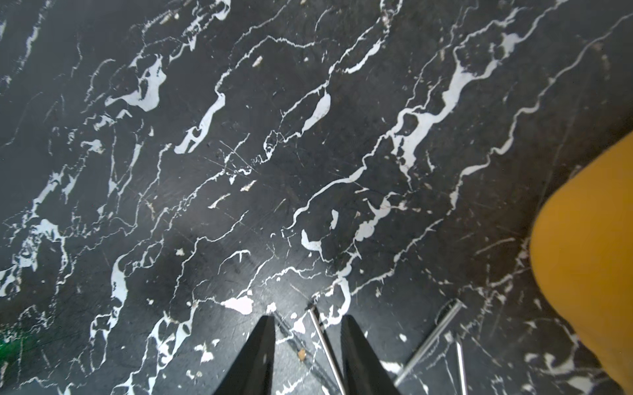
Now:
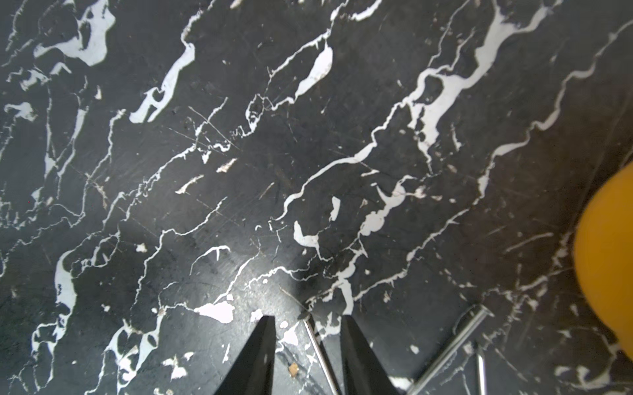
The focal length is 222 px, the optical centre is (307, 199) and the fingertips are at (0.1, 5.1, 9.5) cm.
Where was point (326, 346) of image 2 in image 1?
[329, 334]
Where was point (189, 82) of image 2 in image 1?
[220, 122]
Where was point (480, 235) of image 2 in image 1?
[453, 240]
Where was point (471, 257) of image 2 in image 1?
[447, 259]
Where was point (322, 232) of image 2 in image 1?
[324, 239]
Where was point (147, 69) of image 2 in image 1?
[188, 113]
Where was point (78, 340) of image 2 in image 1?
[127, 329]
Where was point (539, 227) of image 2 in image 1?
[502, 233]
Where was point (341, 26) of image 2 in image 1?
[336, 77]
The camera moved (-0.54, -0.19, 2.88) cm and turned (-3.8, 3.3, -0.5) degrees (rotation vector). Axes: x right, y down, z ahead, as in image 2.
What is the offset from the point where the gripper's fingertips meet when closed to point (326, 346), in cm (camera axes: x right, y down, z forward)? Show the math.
In image 1: (329, 334)
Lens distortion: small
Corrected for the turn = (329, 334) rotated by (3.8, -3.3, 0.5) degrees = (315, 314)
Disparity in y = 314 - 346 = -32 px
Pixels from centre = 314 - 199 = 115 px
Depth = (focal length * move down - pixels from centre * move ahead) / disparity = (222 * (-0.19) - 115 * 2.88) / (-32) = (-42.18 - 331.2) / (-32) = -373.38 / (-32) = 11.7 cm
Right of the camera ≈ 1.0 cm
Down from the camera ≈ 7.2 cm
Offset = (right, down, depth) - fingertips = (1.0, 7.2, 11.7) - (0.1, 5.1, 9.5) = (0.9, 2.1, 2.2) cm
Would the fingertips close on that exact spot? no
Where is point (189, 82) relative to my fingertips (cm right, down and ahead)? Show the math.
In image 1: (220, 122)
Lens distortion: small
Corrected for the turn = (220, 122) rotated by (3.8, -3.3, 0.5) degrees = (203, 102)
Disparity in y = 102 - 82 = 20 px
Pixels from centre = 102 - 199 = -97 px
Depth = (focal length * move down - pixels from centre * move ahead) / disparity = (222 * (-0.19) - (-97) * 2.88) / 20 = (-42.18 - (-279.36)) / 20 = 237.18 / 20 = 11.9 cm
Right of the camera ≈ -6.4 cm
Down from the camera ≈ -5.8 cm
Offset = (right, down, depth) - fingertips = (-6.4, -5.8, 11.9) - (0.1, 5.1, 9.5) = (-6.5, -10.9, 2.4) cm
Would the fingertips close on that exact spot? no
